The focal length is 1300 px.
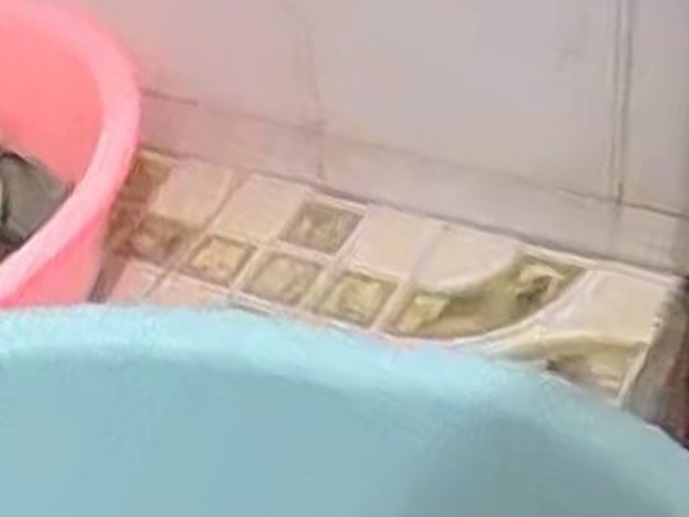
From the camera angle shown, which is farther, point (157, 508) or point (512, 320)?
point (512, 320)

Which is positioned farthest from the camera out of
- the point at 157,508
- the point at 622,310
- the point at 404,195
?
the point at 404,195

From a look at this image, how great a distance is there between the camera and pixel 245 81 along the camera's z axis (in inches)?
34.15

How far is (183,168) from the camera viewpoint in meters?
0.917

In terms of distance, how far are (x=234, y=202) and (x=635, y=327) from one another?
299mm

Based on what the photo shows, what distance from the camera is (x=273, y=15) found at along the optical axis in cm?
84.0

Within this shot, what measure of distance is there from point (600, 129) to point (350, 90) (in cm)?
17.5

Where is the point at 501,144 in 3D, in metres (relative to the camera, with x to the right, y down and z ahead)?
(0.094, -0.068, 0.781)

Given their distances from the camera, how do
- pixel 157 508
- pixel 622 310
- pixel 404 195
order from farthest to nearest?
pixel 404 195 → pixel 622 310 → pixel 157 508

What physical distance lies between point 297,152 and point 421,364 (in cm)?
42.0

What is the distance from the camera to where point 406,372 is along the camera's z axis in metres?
0.465

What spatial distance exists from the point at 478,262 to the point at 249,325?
14.72 inches

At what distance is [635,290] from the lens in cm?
78.1

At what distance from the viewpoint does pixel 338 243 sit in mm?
877

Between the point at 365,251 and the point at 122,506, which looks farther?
the point at 365,251

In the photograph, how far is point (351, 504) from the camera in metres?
0.499

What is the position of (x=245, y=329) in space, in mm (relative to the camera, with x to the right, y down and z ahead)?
(-38, 27, 490)

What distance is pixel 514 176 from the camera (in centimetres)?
79.6

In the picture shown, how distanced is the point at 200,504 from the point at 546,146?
34.3 centimetres

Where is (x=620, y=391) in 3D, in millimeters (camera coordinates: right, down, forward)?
(158, 76, 741)

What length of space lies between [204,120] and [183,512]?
421mm

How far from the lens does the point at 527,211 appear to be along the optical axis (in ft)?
2.656

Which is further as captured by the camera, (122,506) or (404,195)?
(404,195)
